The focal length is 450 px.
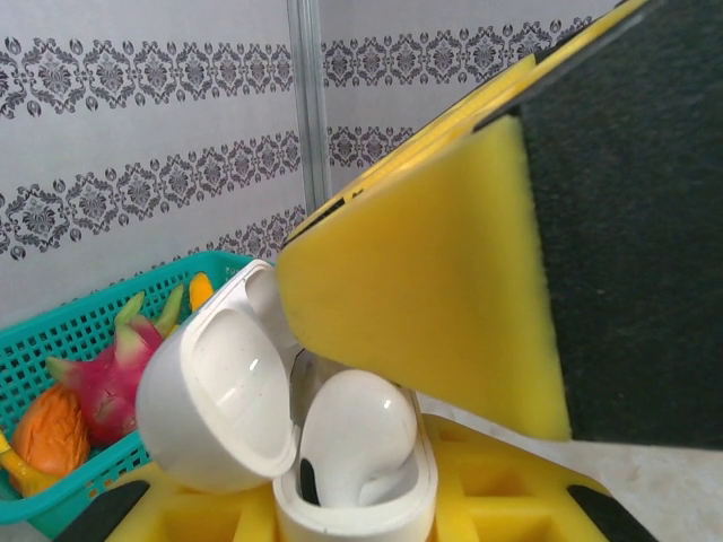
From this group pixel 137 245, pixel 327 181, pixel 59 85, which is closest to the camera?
pixel 59 85

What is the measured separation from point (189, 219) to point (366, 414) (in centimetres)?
61.4

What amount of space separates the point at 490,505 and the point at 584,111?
0.180ft

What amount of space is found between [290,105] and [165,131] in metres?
0.254

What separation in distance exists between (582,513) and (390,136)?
716mm

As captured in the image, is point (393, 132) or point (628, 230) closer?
point (628, 230)

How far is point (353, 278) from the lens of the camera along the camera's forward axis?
0.056 meters

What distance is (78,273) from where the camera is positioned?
1.659ft

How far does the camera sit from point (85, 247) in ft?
1.664

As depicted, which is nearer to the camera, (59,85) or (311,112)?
(59,85)

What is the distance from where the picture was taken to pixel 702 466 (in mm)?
378

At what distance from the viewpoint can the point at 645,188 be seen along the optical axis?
4.2 cm

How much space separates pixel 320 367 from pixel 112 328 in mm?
528

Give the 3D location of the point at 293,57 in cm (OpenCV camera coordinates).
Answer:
(-10.1, -36.2, 73.5)

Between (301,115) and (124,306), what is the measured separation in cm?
44.1

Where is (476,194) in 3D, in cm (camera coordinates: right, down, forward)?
(1.2, -0.8, 4.2)

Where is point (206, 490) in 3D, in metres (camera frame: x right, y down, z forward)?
(-0.022, 0.032, 0.065)

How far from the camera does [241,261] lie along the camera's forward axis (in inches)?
23.05

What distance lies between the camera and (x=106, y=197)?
0.518m

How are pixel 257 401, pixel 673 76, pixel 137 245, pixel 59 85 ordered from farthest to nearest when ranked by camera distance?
pixel 137 245 > pixel 59 85 > pixel 257 401 > pixel 673 76

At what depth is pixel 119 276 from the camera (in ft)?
1.799

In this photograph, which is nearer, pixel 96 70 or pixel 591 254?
pixel 591 254

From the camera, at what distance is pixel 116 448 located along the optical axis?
0.291 m
